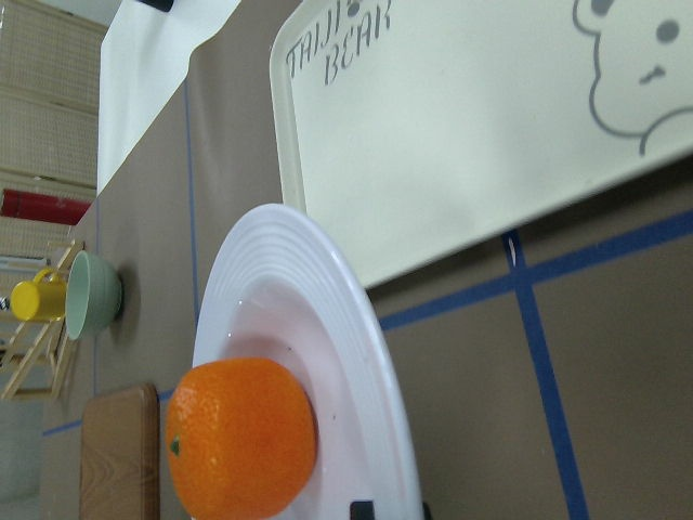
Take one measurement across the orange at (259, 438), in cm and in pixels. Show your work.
Real size ≈ 5.8 cm
Endpoints: (166, 438), (315, 438)
Size in the image = 315 − 166 = 149 px
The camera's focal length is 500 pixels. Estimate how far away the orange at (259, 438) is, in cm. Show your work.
Distance = focal length × real size / size in the image = 500 × 5.8 / 149 = 19.5 cm
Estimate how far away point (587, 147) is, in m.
0.250
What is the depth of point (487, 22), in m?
0.304
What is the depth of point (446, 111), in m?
0.321
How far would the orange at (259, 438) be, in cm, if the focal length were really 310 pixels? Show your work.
Distance = focal length × real size / size in the image = 310 × 5.8 / 149 = 12.1 cm
